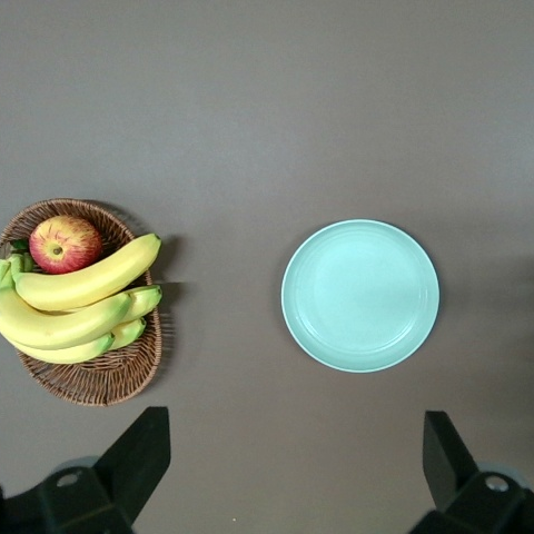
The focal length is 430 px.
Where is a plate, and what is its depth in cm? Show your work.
Position in the image: (359, 284)
Edges: (305, 241), (415, 351)
Span in pixels = √((415 - 305)² + (351 - 241)²) = 156 px
True span ≈ 19.9 cm
Depth = focal length · true span / span in pixels = 430 · 19.9 / 156 = 54.9 cm
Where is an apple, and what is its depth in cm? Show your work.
Position in the image: (66, 241)
Edges: (65, 215), (65, 272)
Span in pixels = 272 - 215 = 57 px
True span ≈ 6.8 cm
Depth = focal length · true span / span in pixels = 430 · 6.8 / 57 = 51.3 cm
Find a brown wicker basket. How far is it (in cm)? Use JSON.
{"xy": [110, 378], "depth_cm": 59.5}
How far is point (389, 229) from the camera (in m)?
0.530
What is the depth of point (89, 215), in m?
0.538
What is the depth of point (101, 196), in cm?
55.8
